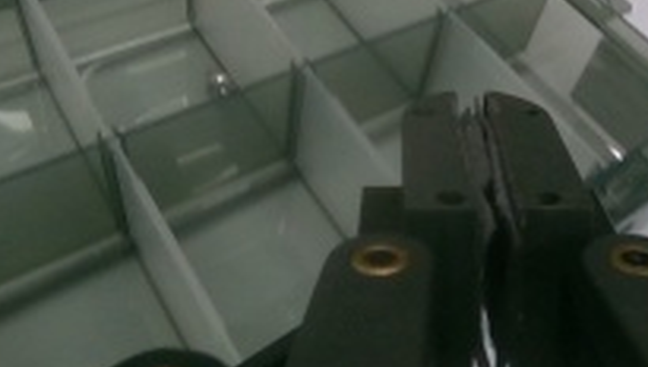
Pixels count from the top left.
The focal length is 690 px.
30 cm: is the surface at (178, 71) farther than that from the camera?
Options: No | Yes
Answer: No
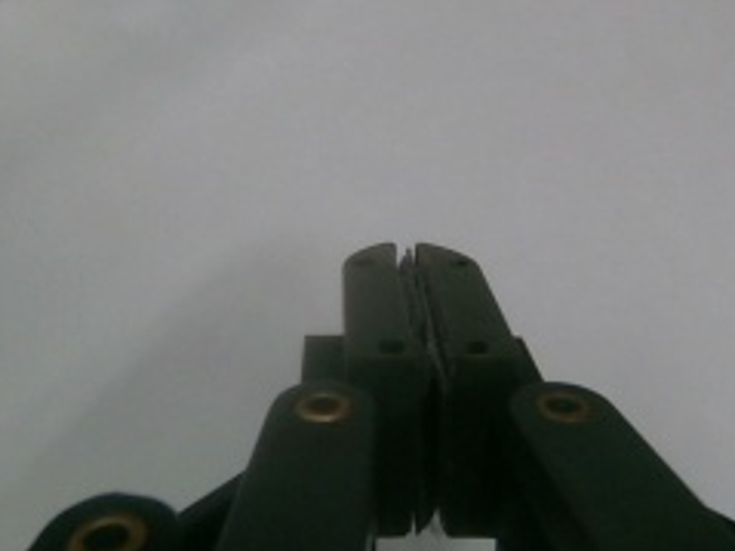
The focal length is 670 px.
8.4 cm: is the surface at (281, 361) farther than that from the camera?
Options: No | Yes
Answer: Yes
